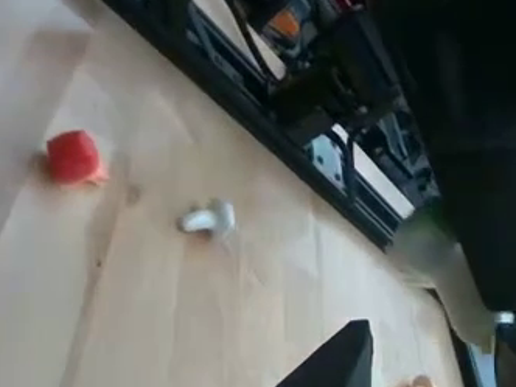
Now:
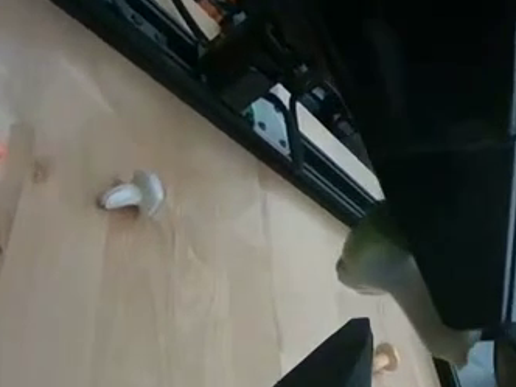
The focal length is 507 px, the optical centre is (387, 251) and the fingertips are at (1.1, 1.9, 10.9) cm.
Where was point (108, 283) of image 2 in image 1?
[183, 299]
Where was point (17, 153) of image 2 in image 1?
[116, 177]
